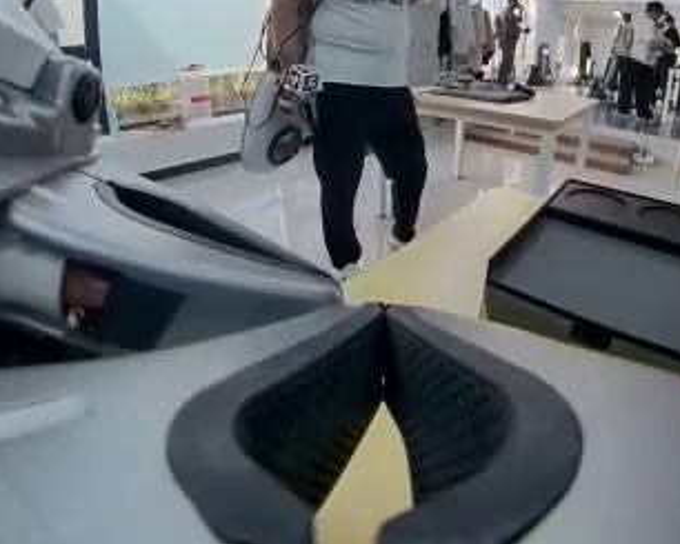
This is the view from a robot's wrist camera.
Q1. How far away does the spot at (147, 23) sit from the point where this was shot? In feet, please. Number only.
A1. 32.9

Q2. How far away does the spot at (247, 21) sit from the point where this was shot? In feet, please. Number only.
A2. 39.1

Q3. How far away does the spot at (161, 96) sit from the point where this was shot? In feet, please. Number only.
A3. 38.9

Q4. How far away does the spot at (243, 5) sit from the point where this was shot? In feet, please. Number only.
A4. 37.5

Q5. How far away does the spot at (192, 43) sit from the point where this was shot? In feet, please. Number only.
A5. 37.1

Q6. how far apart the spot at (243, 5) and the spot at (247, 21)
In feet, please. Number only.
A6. 2.4

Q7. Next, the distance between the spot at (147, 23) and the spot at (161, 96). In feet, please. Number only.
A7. 9.9

